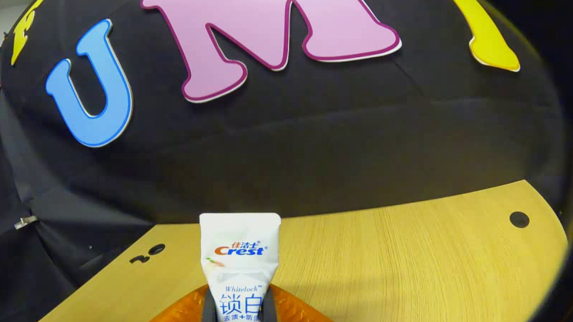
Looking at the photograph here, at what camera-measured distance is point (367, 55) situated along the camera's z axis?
0.303 meters

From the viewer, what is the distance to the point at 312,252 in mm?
360

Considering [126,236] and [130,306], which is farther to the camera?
[126,236]

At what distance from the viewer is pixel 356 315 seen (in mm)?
208

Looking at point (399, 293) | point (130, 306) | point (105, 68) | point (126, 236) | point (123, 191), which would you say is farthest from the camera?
point (126, 236)

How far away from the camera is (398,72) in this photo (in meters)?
0.308

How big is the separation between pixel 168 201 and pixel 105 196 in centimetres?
24.1

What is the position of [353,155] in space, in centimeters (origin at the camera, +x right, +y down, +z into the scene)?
(11.8, -1.3, 39.4)

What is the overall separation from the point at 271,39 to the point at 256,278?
0.343 meters

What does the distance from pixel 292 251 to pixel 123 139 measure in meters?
0.453

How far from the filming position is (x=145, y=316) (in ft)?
0.802

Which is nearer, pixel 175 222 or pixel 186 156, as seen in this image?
pixel 186 156

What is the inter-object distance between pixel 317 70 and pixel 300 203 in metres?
0.294

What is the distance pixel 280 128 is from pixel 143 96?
27.2 centimetres

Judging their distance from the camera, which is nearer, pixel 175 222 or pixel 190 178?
pixel 190 178

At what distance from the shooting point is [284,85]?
345 millimetres

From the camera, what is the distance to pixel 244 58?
324 mm

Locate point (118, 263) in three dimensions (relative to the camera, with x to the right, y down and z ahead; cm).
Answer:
(-42.7, 29.9, 41.9)

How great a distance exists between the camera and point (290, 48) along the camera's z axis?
0.313 m

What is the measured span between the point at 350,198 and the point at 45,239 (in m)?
1.042

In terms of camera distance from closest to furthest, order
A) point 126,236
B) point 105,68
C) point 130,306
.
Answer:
point 130,306 → point 105,68 → point 126,236

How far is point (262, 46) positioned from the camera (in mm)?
311

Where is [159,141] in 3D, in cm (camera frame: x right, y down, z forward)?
(-25.9, -5.3, 42.2)
